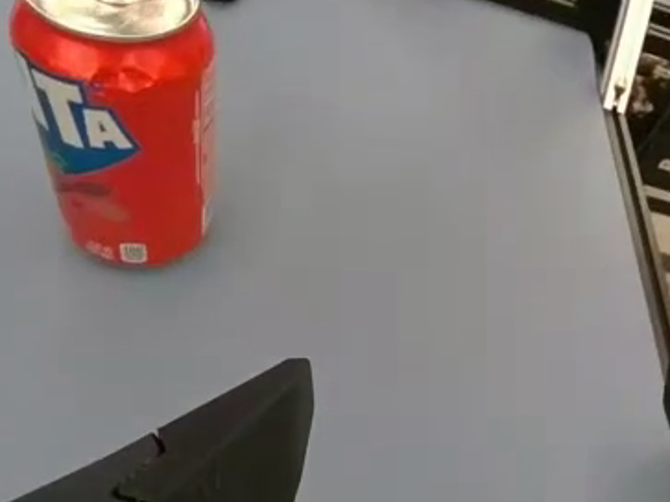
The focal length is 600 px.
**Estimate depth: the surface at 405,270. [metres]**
Estimated at 0.343 metres.

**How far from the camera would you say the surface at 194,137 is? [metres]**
It's roughly 0.257 metres from the lens.

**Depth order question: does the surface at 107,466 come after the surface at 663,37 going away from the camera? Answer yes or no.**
No

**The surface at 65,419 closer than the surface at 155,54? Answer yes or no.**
No

